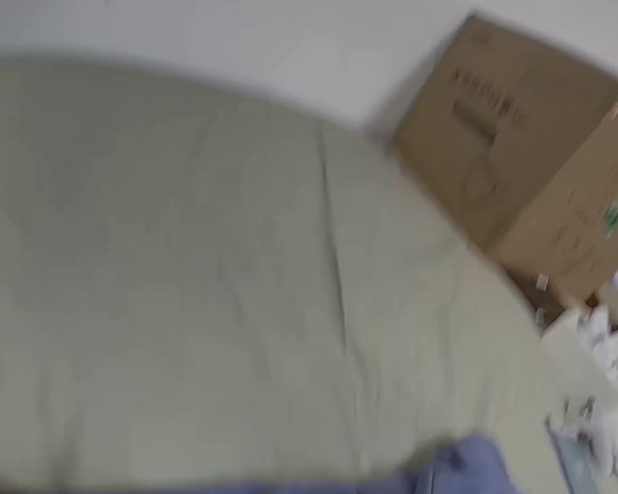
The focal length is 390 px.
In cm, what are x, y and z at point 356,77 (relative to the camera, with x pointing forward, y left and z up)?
(109.4, -12.1, 50.3)

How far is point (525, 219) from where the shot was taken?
2.406 feet

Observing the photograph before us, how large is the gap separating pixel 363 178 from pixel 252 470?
26.20 inches

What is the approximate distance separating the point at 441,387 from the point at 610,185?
0.68 m

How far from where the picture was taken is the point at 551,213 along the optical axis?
732mm

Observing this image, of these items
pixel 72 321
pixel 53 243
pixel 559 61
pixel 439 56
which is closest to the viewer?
pixel 72 321

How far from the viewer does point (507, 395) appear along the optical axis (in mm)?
440

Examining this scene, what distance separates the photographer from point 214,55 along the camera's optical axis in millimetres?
963

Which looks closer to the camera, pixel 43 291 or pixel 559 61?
pixel 43 291

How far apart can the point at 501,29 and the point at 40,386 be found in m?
1.17

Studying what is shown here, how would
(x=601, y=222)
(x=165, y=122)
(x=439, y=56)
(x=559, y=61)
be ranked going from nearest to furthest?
(x=165, y=122) → (x=559, y=61) → (x=601, y=222) → (x=439, y=56)

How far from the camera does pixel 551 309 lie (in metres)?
0.79

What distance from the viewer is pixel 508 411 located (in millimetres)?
415

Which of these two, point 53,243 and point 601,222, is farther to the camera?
point 601,222

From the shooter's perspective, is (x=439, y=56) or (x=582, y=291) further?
(x=439, y=56)

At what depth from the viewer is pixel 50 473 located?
18.5cm

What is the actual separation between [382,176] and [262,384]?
673 millimetres

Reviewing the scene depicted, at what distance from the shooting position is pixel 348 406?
32.5cm

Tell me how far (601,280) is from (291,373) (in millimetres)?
1042

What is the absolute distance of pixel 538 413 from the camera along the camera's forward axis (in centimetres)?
44.2

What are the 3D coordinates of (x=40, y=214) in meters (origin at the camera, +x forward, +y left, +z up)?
(0.358, 0.282, 0.053)

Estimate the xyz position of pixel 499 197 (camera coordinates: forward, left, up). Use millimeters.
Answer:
(782, -403, 126)

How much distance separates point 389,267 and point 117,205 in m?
0.37
